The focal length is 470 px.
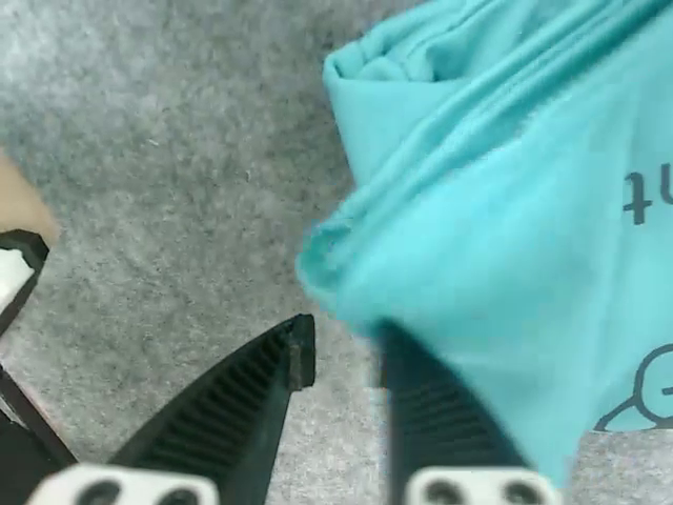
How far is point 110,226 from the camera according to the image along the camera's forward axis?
6.31 inches

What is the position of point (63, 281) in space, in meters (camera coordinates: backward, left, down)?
(-0.171, 0.102, 0.010)

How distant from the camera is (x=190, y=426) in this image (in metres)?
0.088

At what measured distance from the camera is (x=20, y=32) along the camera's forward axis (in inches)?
5.06

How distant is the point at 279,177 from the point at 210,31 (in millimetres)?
45

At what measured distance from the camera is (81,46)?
13.1 centimetres

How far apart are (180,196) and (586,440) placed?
0.626 ft

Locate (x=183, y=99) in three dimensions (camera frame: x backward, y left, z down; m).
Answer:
(-0.139, 0.048, -0.045)

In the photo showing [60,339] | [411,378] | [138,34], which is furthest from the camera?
[60,339]

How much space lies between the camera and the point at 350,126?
117 mm

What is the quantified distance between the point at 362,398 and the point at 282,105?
12.0 centimetres

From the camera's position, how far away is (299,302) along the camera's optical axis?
174 mm

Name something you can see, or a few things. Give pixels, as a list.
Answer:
- teal shirt (505,231)

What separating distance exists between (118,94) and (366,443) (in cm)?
16.6

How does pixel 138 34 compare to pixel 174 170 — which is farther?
pixel 174 170

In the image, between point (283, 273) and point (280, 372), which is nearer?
point (280, 372)

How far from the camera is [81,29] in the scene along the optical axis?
129mm

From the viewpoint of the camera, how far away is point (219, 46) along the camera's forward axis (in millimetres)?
132
